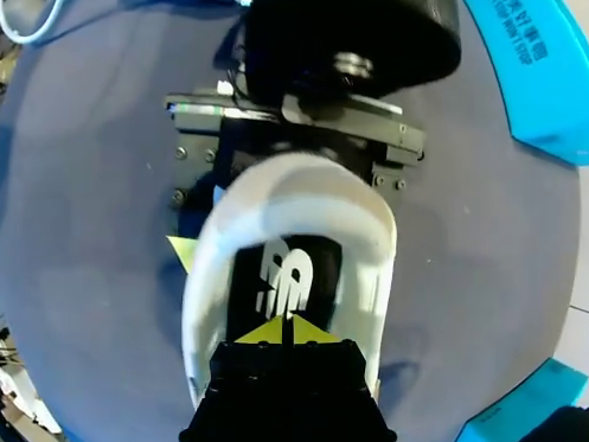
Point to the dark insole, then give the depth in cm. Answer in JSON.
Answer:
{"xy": [285, 270], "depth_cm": 13.1}

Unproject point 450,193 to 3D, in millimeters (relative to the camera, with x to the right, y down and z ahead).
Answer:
(136, -24, 186)

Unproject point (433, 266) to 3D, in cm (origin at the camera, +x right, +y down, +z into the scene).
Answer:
(11.8, 3.8, 18.7)

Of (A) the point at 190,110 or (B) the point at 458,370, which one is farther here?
(B) the point at 458,370

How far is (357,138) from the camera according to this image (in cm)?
11.4

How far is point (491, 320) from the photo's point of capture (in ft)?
0.67

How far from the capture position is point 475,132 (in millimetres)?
188

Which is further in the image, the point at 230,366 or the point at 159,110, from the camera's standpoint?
the point at 159,110

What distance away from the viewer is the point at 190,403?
16.6cm

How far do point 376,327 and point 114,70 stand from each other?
0.26 m

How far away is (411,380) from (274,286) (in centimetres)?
19.0

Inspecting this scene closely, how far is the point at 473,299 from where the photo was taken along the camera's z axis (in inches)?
7.72

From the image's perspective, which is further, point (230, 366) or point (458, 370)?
point (458, 370)

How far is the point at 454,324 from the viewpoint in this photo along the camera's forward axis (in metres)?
0.20

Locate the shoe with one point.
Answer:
(296, 200)

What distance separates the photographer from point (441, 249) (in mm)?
187

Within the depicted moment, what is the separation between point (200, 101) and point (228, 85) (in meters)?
0.02

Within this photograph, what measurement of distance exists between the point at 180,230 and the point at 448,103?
24.1 cm

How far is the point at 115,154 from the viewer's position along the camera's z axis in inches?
5.92
